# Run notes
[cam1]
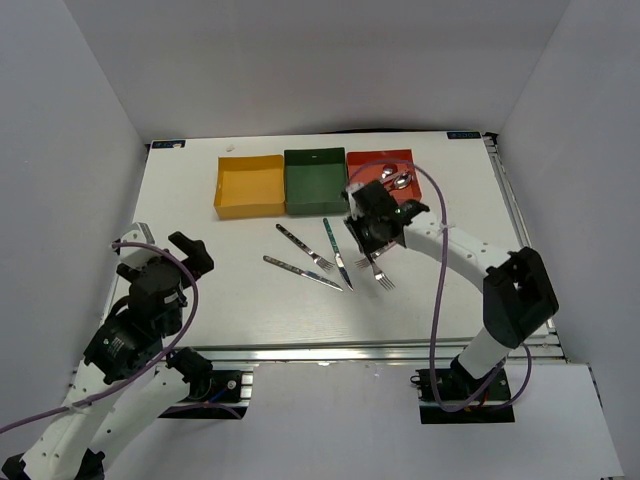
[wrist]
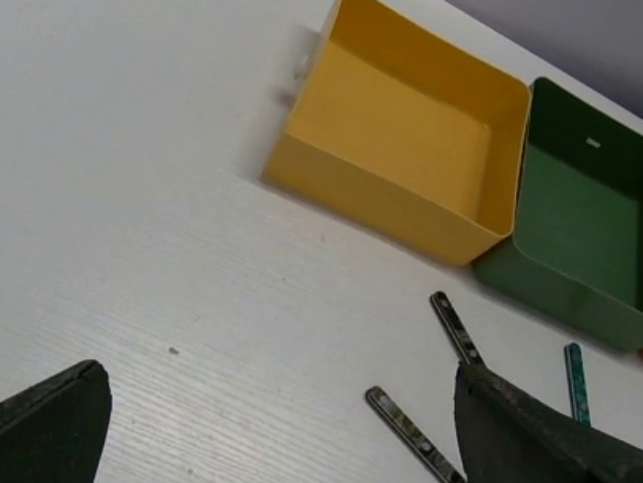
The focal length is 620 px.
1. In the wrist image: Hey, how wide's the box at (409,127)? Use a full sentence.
Side to side, the width of the box at (409,127) is about 20.6 cm.
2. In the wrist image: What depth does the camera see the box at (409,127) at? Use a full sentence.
The camera depth at the box at (409,127) is 57.7 cm.
